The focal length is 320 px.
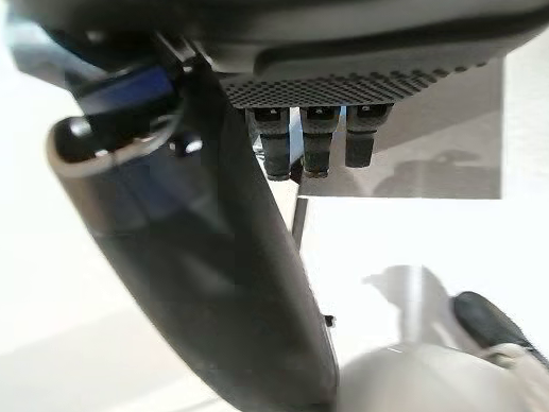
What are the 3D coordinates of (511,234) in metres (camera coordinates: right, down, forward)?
(0.415, 0.049, 0.542)

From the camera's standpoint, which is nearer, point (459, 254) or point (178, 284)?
point (178, 284)

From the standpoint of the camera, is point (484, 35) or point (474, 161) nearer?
point (484, 35)

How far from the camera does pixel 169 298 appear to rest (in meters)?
0.070

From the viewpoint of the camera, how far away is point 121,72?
0.172 feet

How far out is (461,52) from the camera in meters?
0.058

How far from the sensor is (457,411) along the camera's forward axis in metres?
0.174

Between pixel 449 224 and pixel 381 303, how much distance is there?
0.653ft

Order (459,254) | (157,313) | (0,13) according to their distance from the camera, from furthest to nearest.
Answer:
(459,254) → (0,13) → (157,313)

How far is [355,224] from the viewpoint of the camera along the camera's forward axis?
0.678m

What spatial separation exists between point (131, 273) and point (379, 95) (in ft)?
0.235

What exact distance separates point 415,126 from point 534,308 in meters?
0.395

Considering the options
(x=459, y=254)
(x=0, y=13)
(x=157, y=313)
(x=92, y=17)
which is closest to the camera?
(x=92, y=17)

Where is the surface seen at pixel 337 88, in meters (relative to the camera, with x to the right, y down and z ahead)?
(0.015, -0.027, 0.075)

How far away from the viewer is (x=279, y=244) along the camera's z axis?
0.077 m

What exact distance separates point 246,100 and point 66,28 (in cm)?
4.1

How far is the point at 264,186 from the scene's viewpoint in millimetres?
74

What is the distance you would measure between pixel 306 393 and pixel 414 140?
653mm

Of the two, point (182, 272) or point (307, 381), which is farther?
point (307, 381)

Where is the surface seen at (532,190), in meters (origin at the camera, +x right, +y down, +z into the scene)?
(0.451, -0.027, 0.545)

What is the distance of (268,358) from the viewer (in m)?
0.088

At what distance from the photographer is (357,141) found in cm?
15.2

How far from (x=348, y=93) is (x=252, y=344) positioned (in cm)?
6.9
